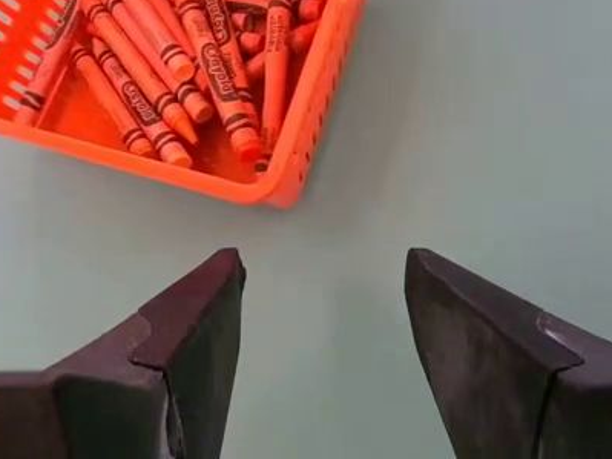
Sideways move to line up with the orange basket near 327,52, please. I need it in mm.
3 millimetres to the right.
Determine the axial distance between the fingertips and the orange basket near 327,52. I need it in mm.
41 millimetres.
in gripper frame, up/down to the orange basket near 327,52 in mm?
44 millimetres up.
